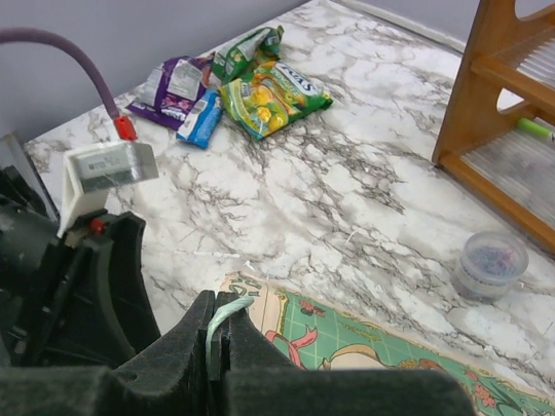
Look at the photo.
To sit at the horizontal centre of the frame, the purple packet at 176,84 should move right.
Toward the teal snack packet at 237,59, the purple packet at 176,84 needs a camera-frame move of 10.4 cm right, 4.7 cm up and 0.6 cm forward.
